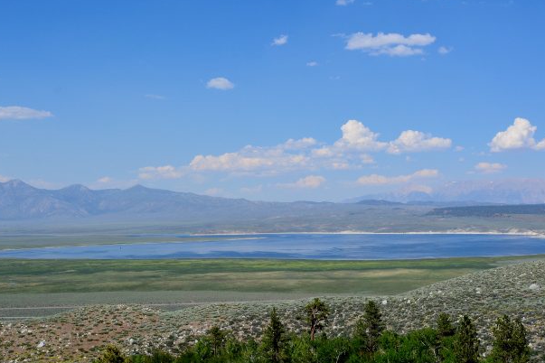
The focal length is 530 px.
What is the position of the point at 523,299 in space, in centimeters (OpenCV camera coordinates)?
(2264, 1064, 4695)

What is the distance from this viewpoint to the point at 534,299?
46243 mm

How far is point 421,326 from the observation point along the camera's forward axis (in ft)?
140

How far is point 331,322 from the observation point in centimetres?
4855

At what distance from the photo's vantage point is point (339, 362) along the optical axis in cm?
3493

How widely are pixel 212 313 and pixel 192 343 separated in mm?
8321

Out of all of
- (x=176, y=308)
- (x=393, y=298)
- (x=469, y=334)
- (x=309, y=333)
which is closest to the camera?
(x=469, y=334)

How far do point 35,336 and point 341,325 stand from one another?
27.4 m

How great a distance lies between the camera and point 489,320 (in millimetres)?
40032

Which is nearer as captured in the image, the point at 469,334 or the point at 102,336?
the point at 469,334

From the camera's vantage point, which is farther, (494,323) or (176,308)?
(176,308)

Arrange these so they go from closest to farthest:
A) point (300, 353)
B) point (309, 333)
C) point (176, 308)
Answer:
point (300, 353), point (309, 333), point (176, 308)

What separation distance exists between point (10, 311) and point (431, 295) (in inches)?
2440

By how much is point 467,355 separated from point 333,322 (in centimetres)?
2402

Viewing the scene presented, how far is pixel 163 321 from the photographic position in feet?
171

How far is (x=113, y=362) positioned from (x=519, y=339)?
1979 centimetres

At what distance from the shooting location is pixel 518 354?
26711 millimetres

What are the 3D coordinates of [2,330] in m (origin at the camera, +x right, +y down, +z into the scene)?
(-25.06, 13.92, 50.04)

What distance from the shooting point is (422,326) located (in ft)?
140

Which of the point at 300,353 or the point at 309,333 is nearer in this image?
the point at 300,353

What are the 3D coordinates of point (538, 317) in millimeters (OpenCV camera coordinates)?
(19322, 9898, 37824)

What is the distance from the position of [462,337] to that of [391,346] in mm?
10237

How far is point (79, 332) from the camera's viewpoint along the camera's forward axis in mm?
48747
